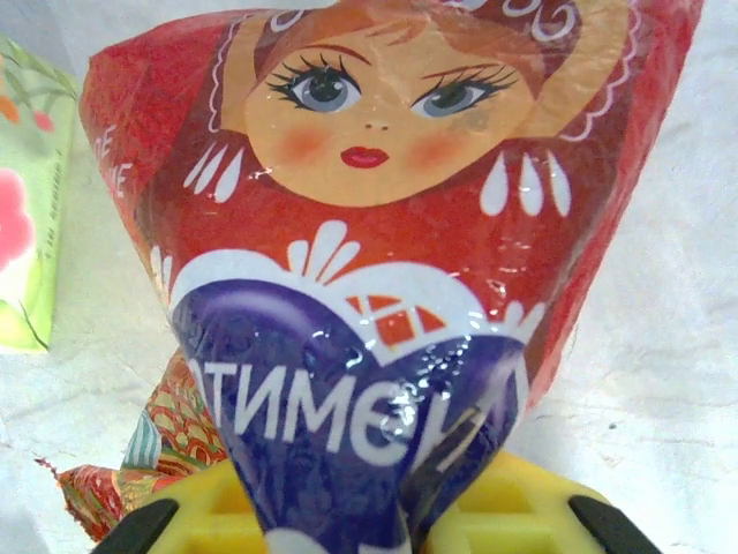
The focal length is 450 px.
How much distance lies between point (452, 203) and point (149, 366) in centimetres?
31.7

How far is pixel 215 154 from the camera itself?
0.073m

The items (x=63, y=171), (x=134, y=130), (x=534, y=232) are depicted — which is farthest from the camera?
(x=63, y=171)

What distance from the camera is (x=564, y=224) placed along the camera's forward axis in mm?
63

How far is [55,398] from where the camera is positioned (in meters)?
0.326

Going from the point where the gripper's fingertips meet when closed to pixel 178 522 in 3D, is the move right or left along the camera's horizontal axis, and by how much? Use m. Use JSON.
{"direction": "left", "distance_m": 0.025}

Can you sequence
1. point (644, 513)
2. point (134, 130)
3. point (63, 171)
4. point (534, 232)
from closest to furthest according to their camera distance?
point (534, 232)
point (134, 130)
point (644, 513)
point (63, 171)

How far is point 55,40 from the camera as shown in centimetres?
35.0

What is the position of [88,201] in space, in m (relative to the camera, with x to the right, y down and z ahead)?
(-0.207, -0.058, 0.337)

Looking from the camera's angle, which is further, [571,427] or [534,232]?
[571,427]

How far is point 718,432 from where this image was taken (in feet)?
0.961

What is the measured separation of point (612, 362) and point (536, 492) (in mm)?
277

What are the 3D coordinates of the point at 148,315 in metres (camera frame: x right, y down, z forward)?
(-0.156, 0.027, 0.326)

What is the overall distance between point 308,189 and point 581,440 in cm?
30.4

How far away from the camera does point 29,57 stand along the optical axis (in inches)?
11.80

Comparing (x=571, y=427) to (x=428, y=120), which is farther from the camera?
(x=571, y=427)

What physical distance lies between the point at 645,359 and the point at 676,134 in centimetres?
15.6

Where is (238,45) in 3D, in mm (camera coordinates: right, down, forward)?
(-24, -44, 86)

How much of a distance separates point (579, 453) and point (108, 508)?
0.908ft

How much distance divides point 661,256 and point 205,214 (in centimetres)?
32.6

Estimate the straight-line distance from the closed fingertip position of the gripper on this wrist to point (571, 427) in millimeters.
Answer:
256

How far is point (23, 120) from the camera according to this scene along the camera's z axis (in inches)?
10.77

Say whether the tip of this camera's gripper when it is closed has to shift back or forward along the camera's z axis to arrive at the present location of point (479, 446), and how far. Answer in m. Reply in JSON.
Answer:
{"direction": "back", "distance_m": 0.034}

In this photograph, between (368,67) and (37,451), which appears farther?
(37,451)

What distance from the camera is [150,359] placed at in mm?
323

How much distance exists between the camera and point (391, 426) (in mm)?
51

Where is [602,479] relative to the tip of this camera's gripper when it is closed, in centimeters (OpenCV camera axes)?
(15.6, 9.7, 20.3)
